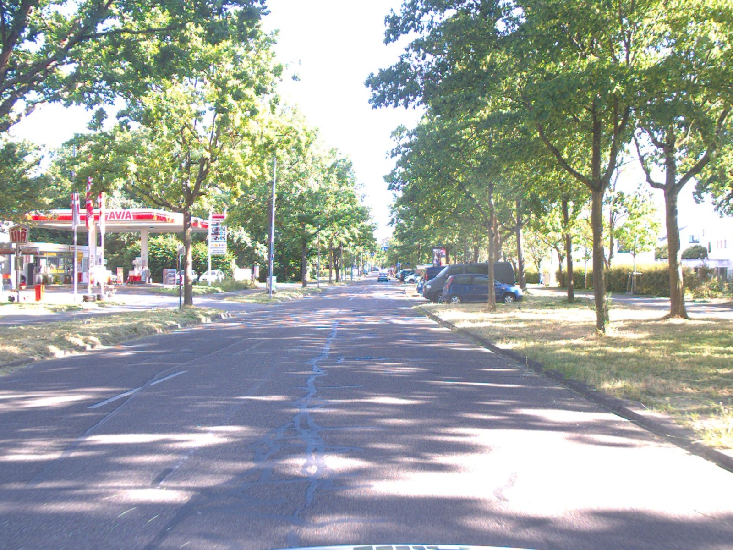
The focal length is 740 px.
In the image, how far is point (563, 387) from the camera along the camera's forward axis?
33.6 feet

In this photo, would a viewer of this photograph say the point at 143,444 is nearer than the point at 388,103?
Yes

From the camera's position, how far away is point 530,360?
12847mm

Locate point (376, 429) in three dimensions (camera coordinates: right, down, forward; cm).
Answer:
(9, 144, 722)

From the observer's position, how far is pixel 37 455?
21.4 feet

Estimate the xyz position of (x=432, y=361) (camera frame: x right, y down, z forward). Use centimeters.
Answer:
(117, 146, 1311)

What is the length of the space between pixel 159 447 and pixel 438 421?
2.81 metres

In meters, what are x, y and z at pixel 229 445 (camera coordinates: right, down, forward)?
(-1.23, 1.46, 6.67)

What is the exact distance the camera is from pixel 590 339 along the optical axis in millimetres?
16271

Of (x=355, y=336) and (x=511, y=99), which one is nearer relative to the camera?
(x=511, y=99)

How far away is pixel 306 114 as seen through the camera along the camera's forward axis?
47.6 meters

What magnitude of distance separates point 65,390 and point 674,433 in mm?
7997

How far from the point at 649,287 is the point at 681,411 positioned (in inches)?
1490

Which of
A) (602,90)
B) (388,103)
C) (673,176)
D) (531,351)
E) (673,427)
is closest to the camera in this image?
(673,427)

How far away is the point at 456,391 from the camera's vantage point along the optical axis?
9.71 meters

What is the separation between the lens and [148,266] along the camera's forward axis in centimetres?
6418

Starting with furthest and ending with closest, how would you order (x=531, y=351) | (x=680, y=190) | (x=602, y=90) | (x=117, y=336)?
(x=680, y=190) → (x=117, y=336) → (x=531, y=351) → (x=602, y=90)

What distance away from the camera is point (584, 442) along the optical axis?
6.89 m

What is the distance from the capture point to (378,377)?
10.9 metres

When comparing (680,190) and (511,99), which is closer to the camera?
(511,99)

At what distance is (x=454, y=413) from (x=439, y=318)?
17311 millimetres

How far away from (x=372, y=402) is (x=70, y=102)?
13.8 metres

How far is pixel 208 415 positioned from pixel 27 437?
179cm
